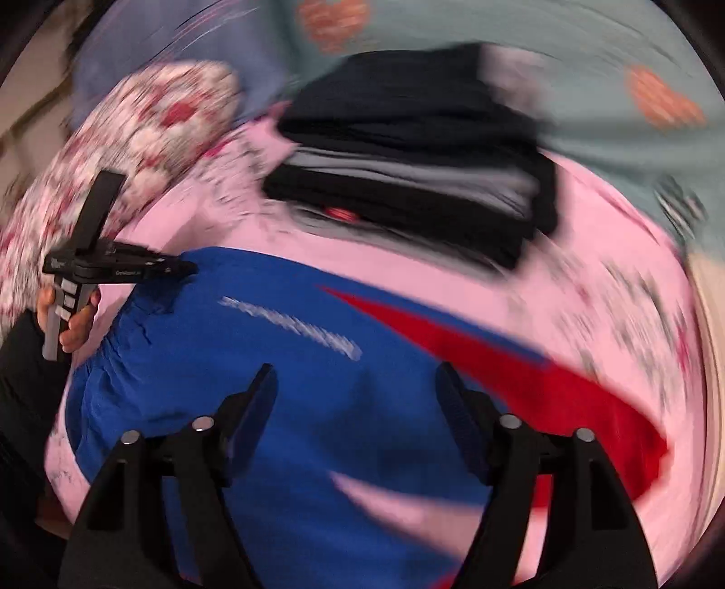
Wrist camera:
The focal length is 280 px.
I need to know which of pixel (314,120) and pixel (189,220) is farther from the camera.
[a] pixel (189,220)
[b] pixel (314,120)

[a] pixel (189,220)

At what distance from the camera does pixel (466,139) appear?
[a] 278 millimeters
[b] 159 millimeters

[b] 159 millimeters

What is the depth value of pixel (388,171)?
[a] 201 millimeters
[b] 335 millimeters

[a] 201 millimeters

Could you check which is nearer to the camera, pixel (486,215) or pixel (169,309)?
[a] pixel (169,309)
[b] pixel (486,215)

[b] pixel (486,215)

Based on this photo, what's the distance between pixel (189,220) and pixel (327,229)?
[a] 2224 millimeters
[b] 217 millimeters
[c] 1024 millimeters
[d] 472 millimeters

[b] 217 millimeters

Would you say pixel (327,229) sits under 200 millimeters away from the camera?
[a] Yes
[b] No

[b] No

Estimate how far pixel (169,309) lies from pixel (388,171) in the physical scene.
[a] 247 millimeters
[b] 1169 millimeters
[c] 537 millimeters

[a] 247 millimeters

